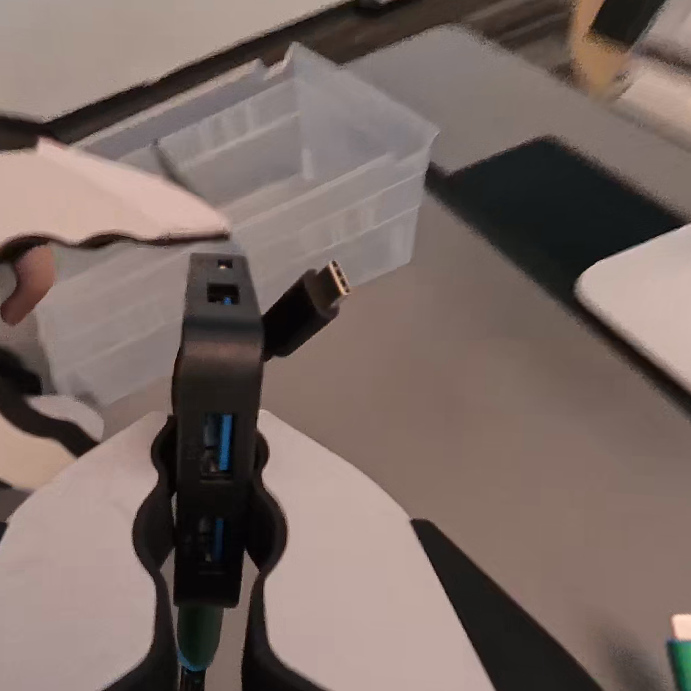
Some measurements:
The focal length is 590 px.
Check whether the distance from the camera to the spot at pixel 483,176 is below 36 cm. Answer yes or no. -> no
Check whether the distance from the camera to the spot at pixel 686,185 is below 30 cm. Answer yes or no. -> no
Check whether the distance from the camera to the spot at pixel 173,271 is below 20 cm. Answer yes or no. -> no
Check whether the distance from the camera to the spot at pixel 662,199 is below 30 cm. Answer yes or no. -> no
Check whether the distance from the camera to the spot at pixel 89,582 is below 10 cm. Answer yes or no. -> yes
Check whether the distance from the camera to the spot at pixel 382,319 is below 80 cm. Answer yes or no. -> yes
